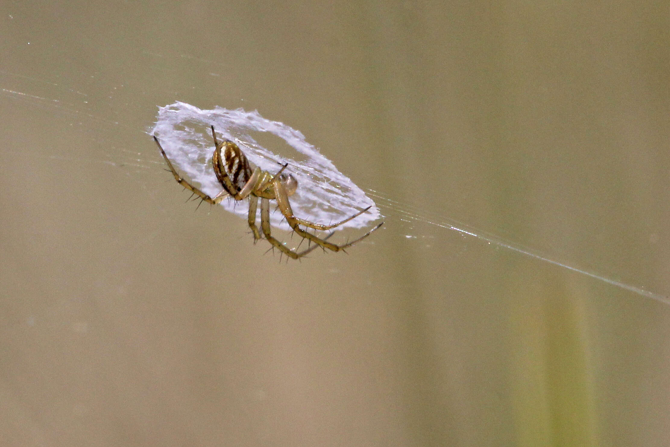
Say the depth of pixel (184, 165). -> Approx. 5.4cm.
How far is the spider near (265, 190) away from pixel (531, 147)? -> Approx. 2.8cm.
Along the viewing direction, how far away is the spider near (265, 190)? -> Approx. 4.7cm.
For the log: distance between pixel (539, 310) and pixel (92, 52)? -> Approx. 5.3cm.
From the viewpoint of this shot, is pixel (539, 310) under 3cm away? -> No.
